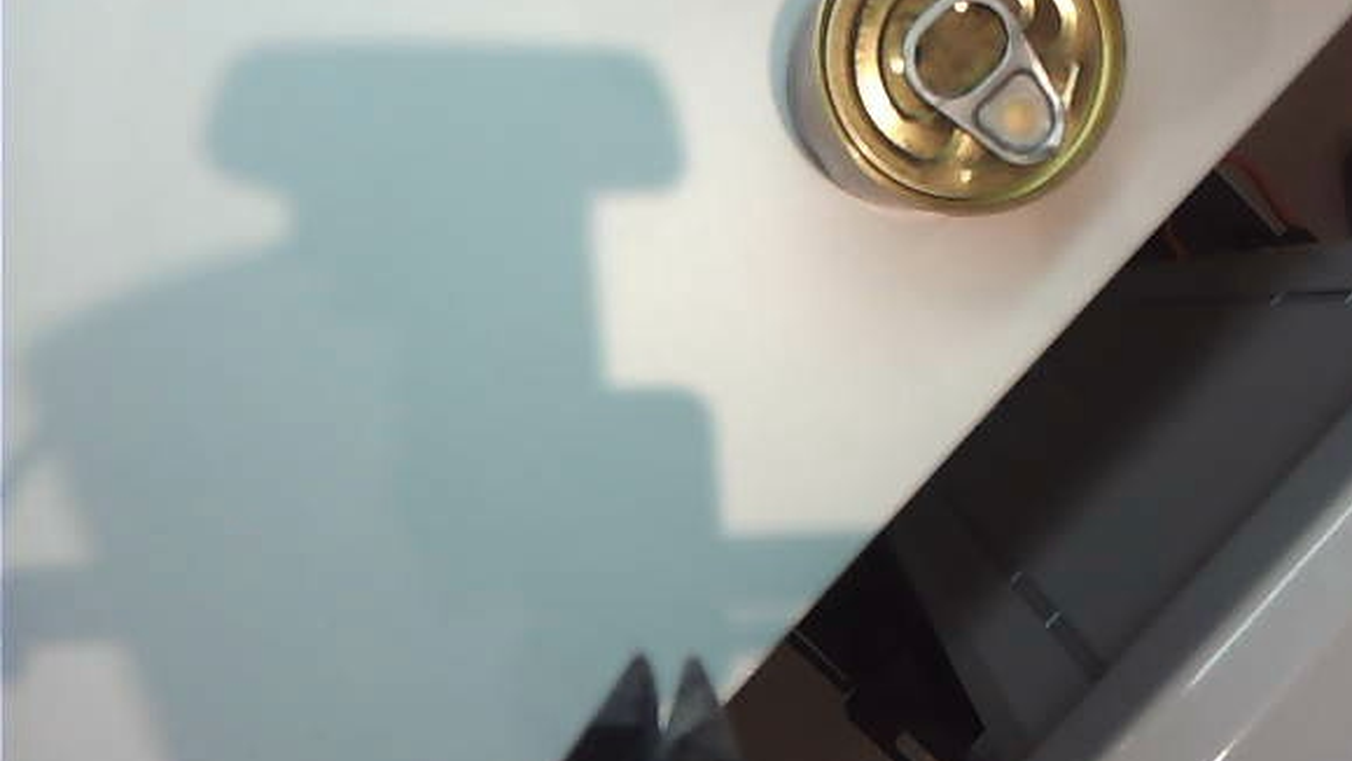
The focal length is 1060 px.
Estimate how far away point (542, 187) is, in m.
0.207
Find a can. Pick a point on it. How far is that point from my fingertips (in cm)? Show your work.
Where the fingertips would meet: pixel (663, 700), depth ≈ 9.5 cm
Can: pixel (958, 68), depth ≈ 18.2 cm
Forward = object depth − fingertip depth = 18.2 − 9.5 = 8.7 cm
Right of the fingertips ≈ 4.2 cm
Down from the fingertips ≈ -7.4 cm
Straight-line distance = √(forward² + right² + down²) = √(8.7² + 4.2² + (-7.4)²) = 12.2 cm
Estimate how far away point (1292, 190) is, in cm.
100.3
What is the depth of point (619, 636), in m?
0.214
